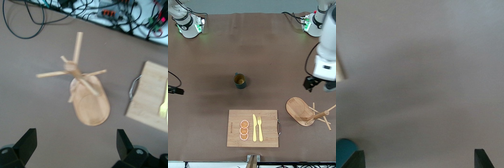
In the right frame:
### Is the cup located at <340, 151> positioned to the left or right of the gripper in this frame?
Left

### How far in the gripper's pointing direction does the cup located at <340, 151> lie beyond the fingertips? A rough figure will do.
Around 27 cm

